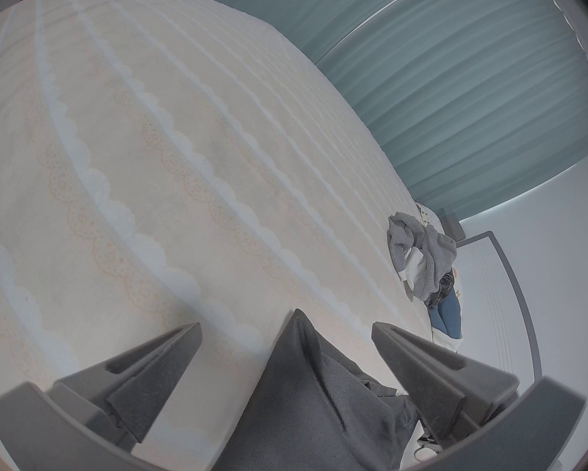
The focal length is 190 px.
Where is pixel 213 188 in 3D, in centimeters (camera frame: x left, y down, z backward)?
(6.4, -3.7, -13.8)

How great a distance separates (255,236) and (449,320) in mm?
633

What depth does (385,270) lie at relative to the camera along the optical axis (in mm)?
315

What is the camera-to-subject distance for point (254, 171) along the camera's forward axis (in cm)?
17.7

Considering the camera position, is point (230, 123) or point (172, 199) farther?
point (230, 123)

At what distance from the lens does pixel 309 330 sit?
0.134 meters

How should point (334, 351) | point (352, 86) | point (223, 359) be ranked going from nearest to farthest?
1. point (223, 359)
2. point (334, 351)
3. point (352, 86)

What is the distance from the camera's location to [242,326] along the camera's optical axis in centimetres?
11.7

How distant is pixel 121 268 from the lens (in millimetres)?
78

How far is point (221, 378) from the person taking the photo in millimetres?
93

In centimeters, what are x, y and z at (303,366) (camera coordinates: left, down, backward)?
(-0.8, 9.0, -11.2)

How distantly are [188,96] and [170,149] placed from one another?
8.3 cm

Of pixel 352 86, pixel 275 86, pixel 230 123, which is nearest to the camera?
pixel 230 123

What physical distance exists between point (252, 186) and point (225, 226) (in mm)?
52

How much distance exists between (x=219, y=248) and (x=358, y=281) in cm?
18.6

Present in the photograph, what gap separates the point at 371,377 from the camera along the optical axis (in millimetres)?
184

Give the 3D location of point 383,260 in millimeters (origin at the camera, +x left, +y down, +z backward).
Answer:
(-164, 45, -325)

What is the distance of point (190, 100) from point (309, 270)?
212mm

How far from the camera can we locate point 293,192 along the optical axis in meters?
0.208

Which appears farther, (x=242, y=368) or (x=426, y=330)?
(x=426, y=330)

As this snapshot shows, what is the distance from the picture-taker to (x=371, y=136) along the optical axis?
2.945 feet

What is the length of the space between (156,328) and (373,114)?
1568mm

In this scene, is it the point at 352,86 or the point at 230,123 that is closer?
the point at 230,123
